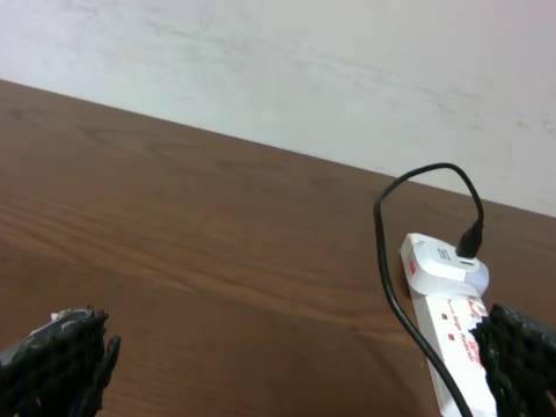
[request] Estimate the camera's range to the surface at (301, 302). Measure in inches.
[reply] approx. 12.9 inches
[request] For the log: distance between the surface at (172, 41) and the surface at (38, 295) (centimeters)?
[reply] approx. 42.2 centimeters
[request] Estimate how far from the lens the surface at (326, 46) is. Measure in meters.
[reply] approx. 0.539 meters
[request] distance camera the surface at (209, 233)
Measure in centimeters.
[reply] approx. 38.7 centimeters
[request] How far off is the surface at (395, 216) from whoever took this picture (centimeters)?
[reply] approx. 48.8 centimeters
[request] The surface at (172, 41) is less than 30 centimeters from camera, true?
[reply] no
